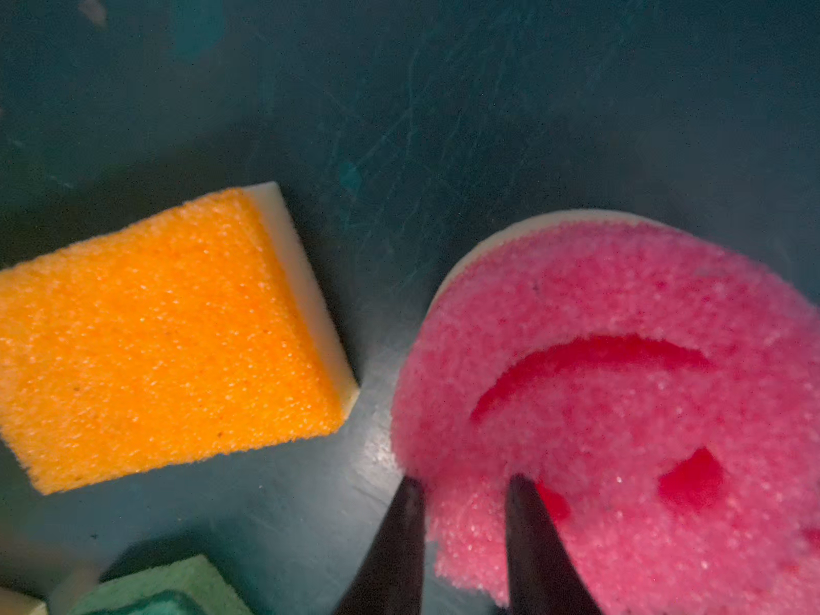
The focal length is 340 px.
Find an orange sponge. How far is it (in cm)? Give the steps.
Location: (152, 349)
Endpoints: (105, 236), (186, 462)
Size in pixels = √((186 − 105)² + (462 − 236)²) = 240 px
Real size ≈ 6.7 cm
Depth = focal length × real size ÷ size in pixels = 340 × 6.7 ÷ 240 = 9.5 cm
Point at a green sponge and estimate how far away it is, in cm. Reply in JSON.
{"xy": [183, 588], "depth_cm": 14.0}
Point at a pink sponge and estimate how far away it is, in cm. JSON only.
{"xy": [616, 402], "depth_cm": 8.0}
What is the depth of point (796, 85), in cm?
8.7
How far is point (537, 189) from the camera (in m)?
0.098
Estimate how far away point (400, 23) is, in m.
0.089
